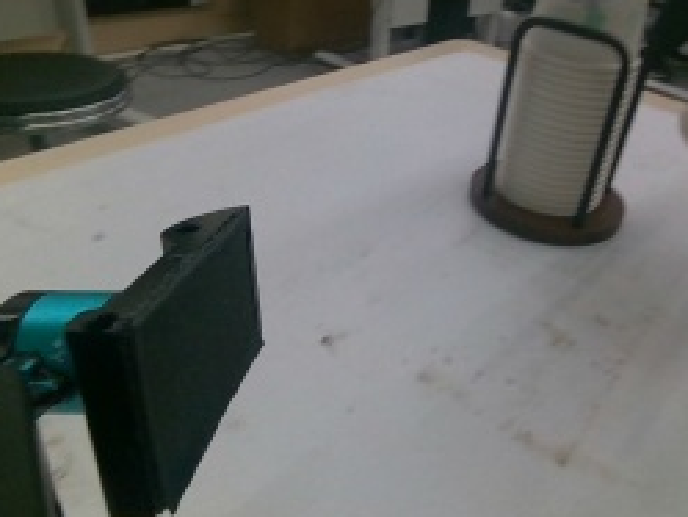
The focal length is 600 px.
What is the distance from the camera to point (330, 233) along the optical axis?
1.218ft

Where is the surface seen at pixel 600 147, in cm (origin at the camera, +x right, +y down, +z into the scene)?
(15.2, -6.5, 33.5)

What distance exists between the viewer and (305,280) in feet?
1.091

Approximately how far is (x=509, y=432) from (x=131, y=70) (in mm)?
2509

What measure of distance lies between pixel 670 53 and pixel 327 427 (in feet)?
10.287

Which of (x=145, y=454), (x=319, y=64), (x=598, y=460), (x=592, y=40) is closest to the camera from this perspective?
(x=145, y=454)

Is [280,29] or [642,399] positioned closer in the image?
[642,399]

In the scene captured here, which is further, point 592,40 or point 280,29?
point 280,29

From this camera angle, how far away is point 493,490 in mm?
226

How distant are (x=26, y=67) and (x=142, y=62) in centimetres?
142.6

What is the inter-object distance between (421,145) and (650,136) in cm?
22.8

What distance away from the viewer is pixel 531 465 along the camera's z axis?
234mm

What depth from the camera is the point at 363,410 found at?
25.9 centimetres

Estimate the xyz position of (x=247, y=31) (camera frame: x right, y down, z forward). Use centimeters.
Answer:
(-44.7, -107.5, 289.6)

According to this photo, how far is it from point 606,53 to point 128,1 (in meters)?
2.685

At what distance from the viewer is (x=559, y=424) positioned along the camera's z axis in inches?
9.87

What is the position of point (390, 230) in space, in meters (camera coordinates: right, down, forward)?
(0.030, -0.017, 0.375)

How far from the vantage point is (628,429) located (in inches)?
9.73

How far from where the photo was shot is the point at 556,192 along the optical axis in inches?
14.30

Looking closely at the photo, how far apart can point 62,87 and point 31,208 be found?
82.8cm

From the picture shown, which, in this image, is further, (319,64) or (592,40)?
(319,64)

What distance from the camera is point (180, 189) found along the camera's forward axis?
41.0 cm

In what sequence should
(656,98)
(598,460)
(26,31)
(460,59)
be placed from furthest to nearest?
(26,31) > (460,59) > (656,98) > (598,460)
